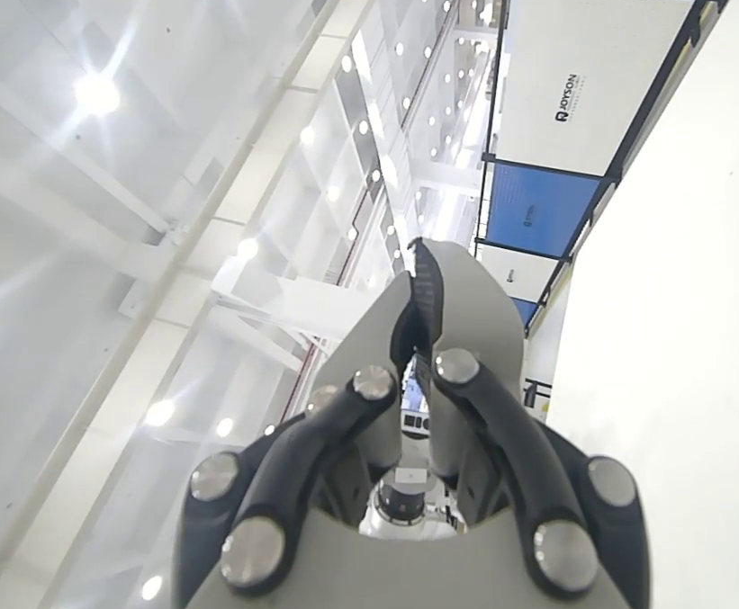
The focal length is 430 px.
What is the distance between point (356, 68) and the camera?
8.090 metres

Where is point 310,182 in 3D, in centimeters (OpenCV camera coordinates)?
(-103.6, -248.5, 809.7)

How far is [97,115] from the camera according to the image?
575.0 centimetres

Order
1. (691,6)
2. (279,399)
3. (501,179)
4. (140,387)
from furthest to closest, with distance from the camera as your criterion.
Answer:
1. (279,399)
2. (140,387)
3. (501,179)
4. (691,6)

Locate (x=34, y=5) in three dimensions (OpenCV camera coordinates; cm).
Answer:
(-375.3, -344.3, 489.8)

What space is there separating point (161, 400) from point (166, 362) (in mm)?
578

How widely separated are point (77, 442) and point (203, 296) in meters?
2.521

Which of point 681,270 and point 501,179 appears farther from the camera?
point 501,179

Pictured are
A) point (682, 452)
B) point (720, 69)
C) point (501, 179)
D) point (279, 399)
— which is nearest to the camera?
point (682, 452)

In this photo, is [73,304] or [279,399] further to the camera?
[279,399]

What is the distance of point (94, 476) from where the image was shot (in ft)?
19.924

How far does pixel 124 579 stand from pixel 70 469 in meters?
2.107

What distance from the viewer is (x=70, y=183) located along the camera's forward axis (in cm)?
573.1

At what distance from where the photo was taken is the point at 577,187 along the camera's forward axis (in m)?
3.063

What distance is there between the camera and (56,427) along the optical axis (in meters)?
6.306

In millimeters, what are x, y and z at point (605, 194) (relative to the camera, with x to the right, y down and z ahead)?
(1985, -917, 3041)

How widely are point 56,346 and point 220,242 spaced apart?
2.494 metres

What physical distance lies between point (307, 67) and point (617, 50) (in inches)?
266.51

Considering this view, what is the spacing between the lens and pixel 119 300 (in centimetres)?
655.9

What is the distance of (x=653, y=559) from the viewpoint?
0.919 feet

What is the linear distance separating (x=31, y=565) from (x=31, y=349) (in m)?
2.701

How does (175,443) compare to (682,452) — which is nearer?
(682,452)

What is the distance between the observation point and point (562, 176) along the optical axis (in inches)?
118.55
